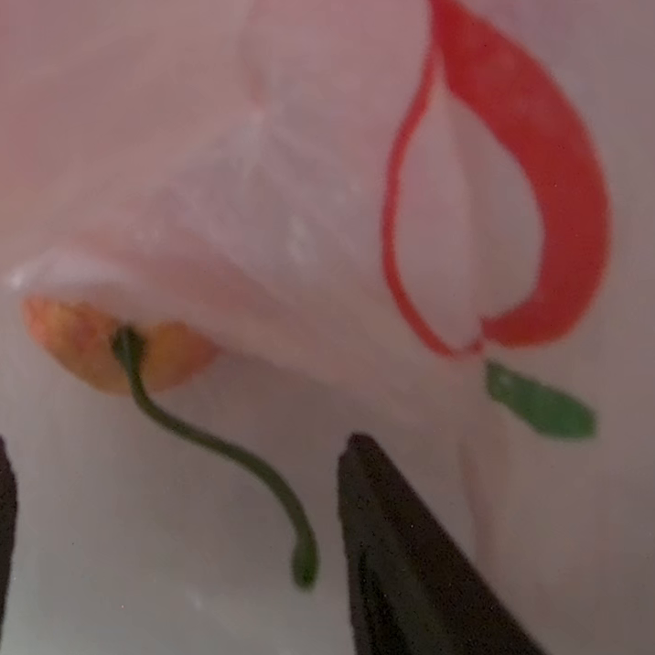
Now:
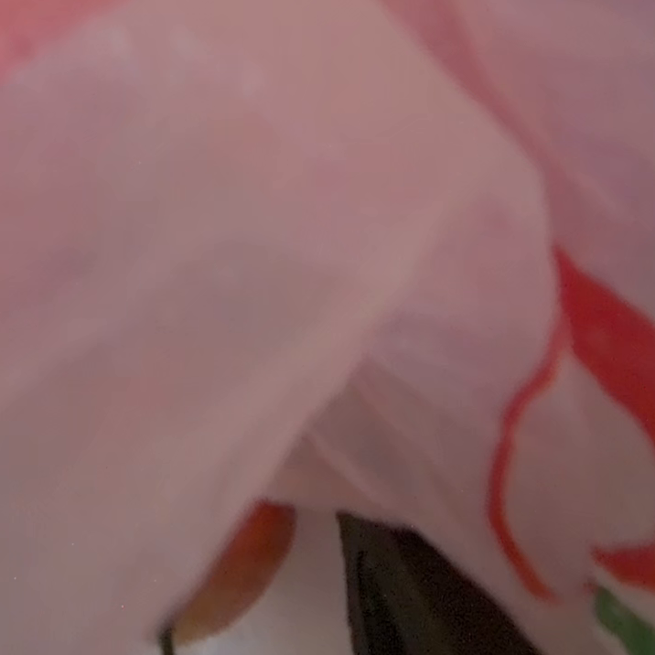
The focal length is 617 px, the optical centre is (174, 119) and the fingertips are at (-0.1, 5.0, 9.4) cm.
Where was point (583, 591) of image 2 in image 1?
[474, 353]
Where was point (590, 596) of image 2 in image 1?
[482, 368]
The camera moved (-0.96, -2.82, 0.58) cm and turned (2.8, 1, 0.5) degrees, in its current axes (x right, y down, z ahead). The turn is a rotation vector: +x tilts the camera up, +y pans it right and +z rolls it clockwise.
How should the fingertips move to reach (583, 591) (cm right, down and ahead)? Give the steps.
Same point in image 1: (474, 353)
Lens distortion: small
Without the rotation = (474, 353) rotated by (-2.8, -1, -0.5) degrees = (469, 383)
Shift in y = 383 - 591 = -208 px
Pixels from centre = 383 - 119 = 264 px
Depth = (focal length * move down - pixels from centre * move ahead) / shift = (617 * (-2.82) - 264 * 0.58) / (-208) = (-1739.94 - 153.12) / (-208) = -1893.06 / (-208) = 9.1 cm
Right of the camera ~ 6.0 cm
Down from the camera ~ 6.5 cm
Offset = (right, down, depth) - fingertips = (6.0, 6.5, 9.1) - (-0.1, 5.0, 9.4) = (6.1, 1.5, -0.3) cm
Between the fingers? no
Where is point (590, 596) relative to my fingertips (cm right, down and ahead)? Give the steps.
Same point in image 1: (482, 368)
Lens distortion: small
Without the rotation = (482, 368) rotated by (-2.8, -1, -0.5) degrees = (477, 399)
Shift in y = 399 - 596 = -197 px
Pixels from centre = 399 - 119 = 280 px
Depth = (focal length * move down - pixels from centre * move ahead) / shift = (617 * (-2.82) - 280 * 0.58) / (-197) = (-1739.94 - 162.4) / (-197) = -1902.34 / (-197) = 9.7 cm
Right of the camera ~ 6.5 cm
Down from the camera ~ 7.0 cm
Offset = (right, down, depth) - fingertips = (6.5, 7.0, 9.7) - (-0.1, 5.0, 9.4) = (6.6, 2.0, 0.3) cm
Between the fingers? no
